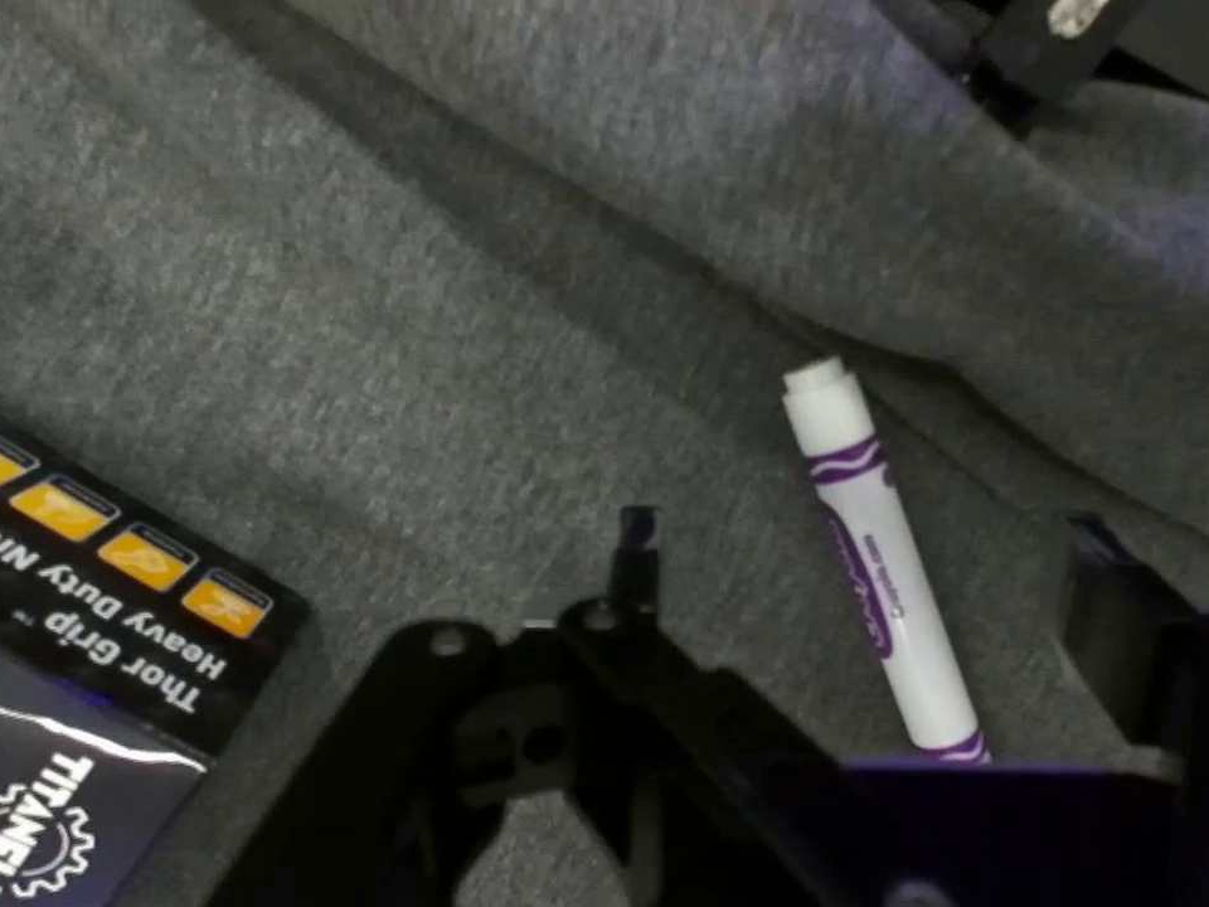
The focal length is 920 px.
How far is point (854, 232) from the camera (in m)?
0.160
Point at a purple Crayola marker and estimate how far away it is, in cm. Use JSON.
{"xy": [883, 567], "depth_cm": 18.9}
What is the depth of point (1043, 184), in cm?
15.2
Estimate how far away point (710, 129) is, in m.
0.155
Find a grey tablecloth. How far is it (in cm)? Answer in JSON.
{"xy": [421, 364], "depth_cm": 19.2}
